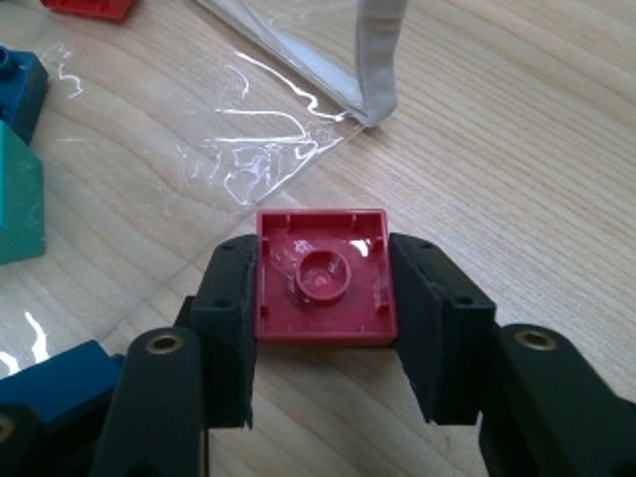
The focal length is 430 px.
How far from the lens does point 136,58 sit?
0.456 feet

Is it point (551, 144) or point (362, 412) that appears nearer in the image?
point (362, 412)

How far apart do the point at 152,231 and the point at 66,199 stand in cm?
2.8

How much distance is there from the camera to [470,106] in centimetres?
14.0

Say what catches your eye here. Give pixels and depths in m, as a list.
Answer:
- table (563, 150): 0.136 m
- red brick (322, 279): 0.091 m

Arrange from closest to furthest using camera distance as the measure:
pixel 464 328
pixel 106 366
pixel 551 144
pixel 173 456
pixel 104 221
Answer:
pixel 173 456
pixel 464 328
pixel 106 366
pixel 104 221
pixel 551 144

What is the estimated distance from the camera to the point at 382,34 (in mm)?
100

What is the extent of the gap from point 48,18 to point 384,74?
0.121 metres

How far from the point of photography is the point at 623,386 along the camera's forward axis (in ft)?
0.359

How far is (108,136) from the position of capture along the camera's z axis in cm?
12.7

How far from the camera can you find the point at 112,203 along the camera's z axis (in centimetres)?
11.8

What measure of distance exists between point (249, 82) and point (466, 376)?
0.109m

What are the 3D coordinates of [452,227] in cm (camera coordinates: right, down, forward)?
(3.7, -0.3, 12.3)

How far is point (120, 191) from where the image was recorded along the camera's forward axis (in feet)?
0.394

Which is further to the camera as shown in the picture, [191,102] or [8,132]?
[191,102]

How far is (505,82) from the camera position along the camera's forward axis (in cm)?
14.5

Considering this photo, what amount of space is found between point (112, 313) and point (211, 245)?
3.1 cm

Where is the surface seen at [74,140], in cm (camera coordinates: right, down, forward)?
(-7.4, -3.0, 12.6)
